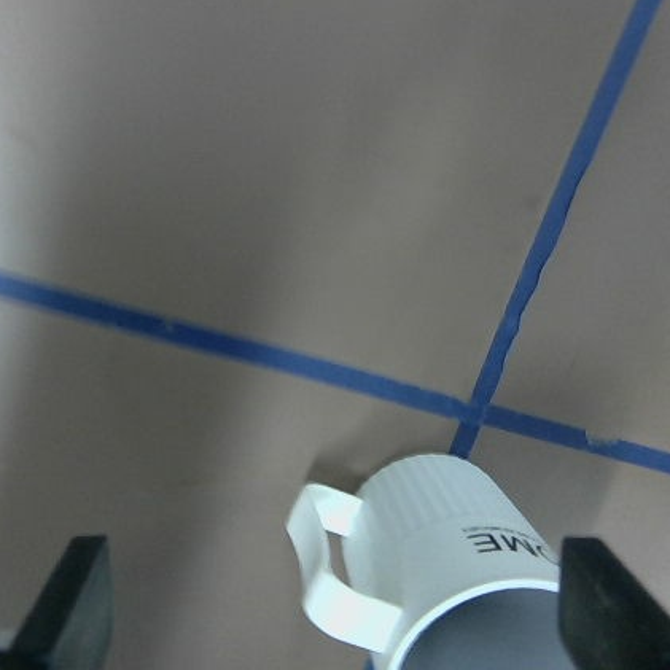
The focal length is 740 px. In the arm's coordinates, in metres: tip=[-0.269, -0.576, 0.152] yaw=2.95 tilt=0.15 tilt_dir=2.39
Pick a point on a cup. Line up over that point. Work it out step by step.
Cup: pixel (452, 575)
Spot straight below the gripper: (256, 359)
Gap right in the image ≈ 0.057 m
Gap up in the image ≈ -0.056 m
Image right, in the arm's axes = (cos(yaw), sin(yaw)) = (cos(2.95), sin(2.95)) = (-0.982, 0.190)
Image up, in the arm's axes = (-sin(yaw), cos(yaw)) = (-0.190, -0.982)
Move = gap right · image right + gap up · image up = 0.057 · (-0.982, 0.190) + (-0.056) · (-0.190, -0.982) = (-0.045, 0.066) m
New position = tip + move = (-0.269, -0.576) + (-0.045, 0.066) = (-0.314, -0.510) m
Distance to move = √((-0.045)² + 0.066²) = 0.080 m
Lined up already (within 0.02 m)? 0.080 ≥ 0.02, so no
